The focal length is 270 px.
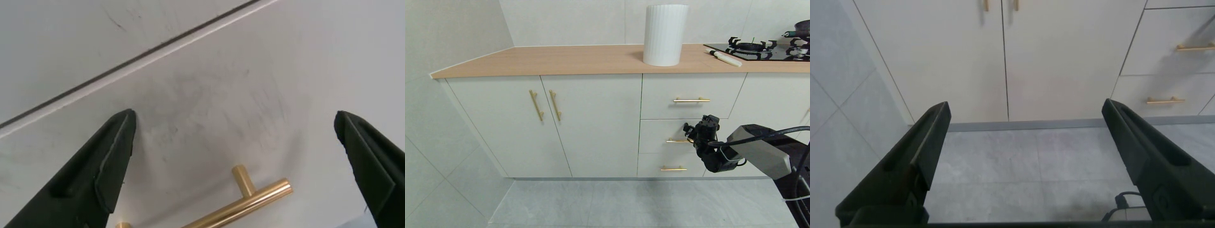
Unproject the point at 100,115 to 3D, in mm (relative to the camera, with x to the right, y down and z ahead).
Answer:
(-58, 1, 152)

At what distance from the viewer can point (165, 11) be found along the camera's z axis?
132 millimetres

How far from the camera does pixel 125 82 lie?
0.478ft

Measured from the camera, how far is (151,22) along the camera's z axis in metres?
0.13

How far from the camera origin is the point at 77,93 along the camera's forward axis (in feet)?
0.47

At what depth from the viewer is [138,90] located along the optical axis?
14.9 centimetres

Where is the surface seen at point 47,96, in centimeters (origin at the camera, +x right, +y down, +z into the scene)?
(-8.0, -0.9, 14.0)

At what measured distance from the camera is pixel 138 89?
14.9cm

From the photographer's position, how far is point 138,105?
15.4 centimetres

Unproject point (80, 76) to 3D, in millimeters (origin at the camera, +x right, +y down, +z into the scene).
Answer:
(-62, -19, 139)

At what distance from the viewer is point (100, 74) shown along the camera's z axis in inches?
5.57

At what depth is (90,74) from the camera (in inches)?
5.51
